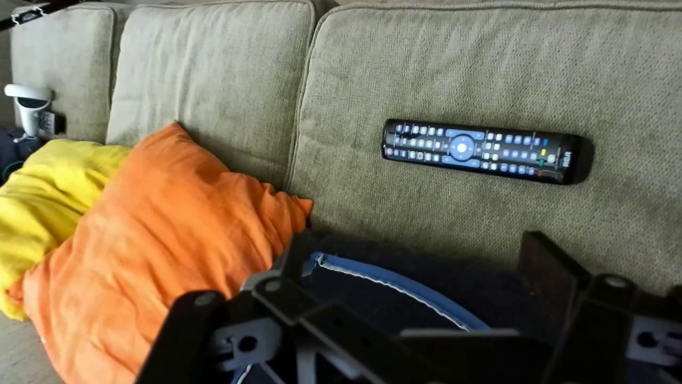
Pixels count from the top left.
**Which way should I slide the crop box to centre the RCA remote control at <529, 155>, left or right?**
right

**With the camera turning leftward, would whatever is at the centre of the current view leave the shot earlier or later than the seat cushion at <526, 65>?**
later

